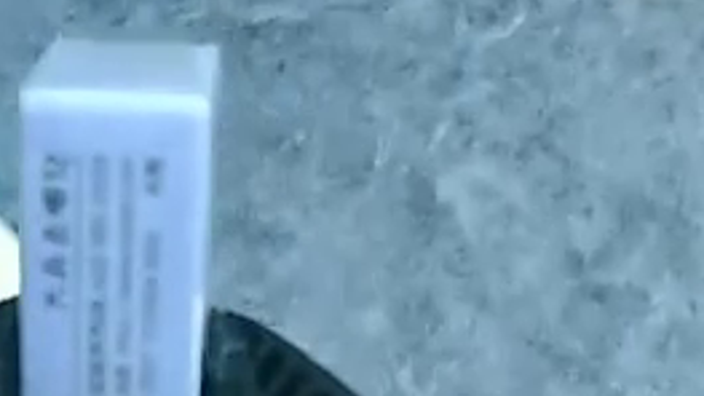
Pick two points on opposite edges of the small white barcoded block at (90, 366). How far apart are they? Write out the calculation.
Real span ≈ 1.7 cm
Edges: (21, 363), (200, 371)
Span in the image = √((200 - 21)² + (371 - 363)²) = 179 px
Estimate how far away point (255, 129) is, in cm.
23.0
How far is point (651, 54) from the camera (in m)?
0.227
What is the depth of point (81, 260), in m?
0.109
